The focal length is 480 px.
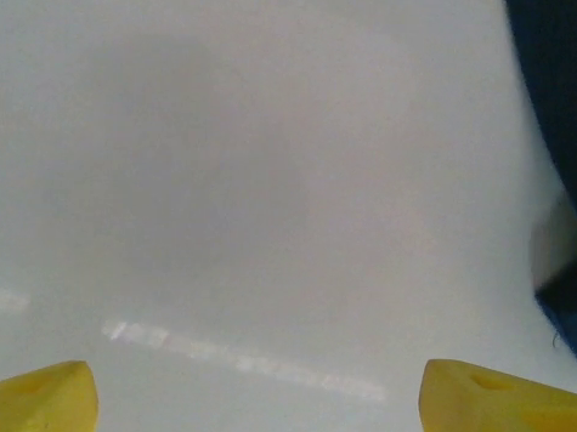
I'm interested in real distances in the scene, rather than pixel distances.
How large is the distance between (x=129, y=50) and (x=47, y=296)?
0.225 ft

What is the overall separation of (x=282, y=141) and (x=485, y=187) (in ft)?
0.22

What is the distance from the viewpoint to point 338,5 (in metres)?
0.12

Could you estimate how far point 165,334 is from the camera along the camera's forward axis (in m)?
0.14

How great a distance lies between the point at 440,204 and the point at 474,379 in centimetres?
7.3

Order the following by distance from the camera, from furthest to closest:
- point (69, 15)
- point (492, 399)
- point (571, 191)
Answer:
point (571, 191) → point (69, 15) → point (492, 399)

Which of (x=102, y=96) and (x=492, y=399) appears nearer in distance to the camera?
(x=492, y=399)

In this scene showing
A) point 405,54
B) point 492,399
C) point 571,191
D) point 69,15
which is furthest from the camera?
point 571,191

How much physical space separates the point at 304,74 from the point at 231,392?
97 millimetres

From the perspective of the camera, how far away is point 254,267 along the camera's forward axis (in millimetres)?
137

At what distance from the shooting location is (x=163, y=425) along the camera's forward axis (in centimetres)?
14.4

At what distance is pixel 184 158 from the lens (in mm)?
124

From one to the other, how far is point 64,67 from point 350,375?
0.12 metres

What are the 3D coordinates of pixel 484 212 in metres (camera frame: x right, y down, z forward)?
(0.060, -0.001, 0.153)

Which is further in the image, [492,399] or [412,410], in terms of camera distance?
[412,410]

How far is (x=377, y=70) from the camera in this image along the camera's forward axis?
132 mm

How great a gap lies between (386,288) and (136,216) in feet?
0.26

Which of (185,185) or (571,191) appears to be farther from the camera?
(571,191)

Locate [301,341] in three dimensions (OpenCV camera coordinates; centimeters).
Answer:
(0.4, 3.9, 14.9)

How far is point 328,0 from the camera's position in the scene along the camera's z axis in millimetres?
123

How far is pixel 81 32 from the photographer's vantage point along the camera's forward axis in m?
0.11

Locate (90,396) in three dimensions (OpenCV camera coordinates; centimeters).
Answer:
(-3.8, 3.5, 9.0)

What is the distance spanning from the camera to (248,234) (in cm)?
13.4
